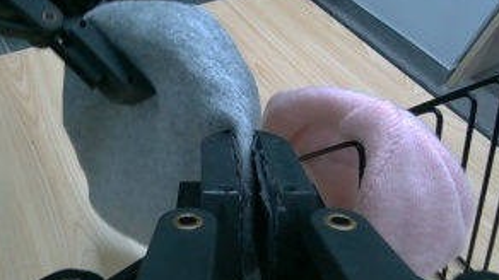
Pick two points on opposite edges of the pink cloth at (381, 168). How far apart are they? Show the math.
Real size ≈ 12.9 cm
Endpoints: (282, 92), (466, 234)
Size in the image = sqrt((466 - 282)^2 + (234 - 92)^2) = 232 px
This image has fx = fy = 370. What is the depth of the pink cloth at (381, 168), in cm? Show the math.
Distance from the camera = focal length * real size / size in the image = 370 * 12.9 / 232 = 20.6 cm
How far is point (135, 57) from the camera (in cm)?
14.7
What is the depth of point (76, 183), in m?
0.373
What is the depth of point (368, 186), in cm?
18.8
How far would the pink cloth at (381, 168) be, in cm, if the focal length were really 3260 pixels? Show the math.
Distance from the camera = focal length * real size / size in the image = 3260 * 12.9 / 232 = 181.3 cm
